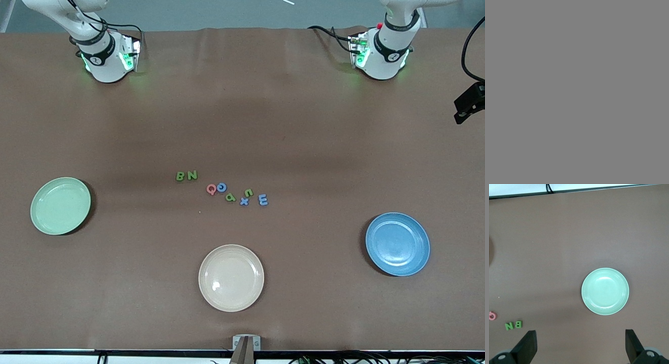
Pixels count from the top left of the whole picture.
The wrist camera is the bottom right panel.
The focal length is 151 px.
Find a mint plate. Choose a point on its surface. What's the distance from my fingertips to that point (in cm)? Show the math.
Where the fingertips would meet: at (581, 332), depth ≈ 16.4 cm
Mint plate: at (605, 291), depth ≈ 64.4 cm
Forward = object depth - fingertip depth = 64.4 - 16.4 = 48.0 cm
Right of the fingertips ≈ 7.2 cm
Down from the fingertips ≈ -0.2 cm
Total distance = √(forward² + right² + down²) = √(48.0² + 7.2² + (-0.2)²) = 48.5 cm
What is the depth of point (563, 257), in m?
0.642
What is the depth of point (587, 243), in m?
0.641
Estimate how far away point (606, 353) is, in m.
0.657
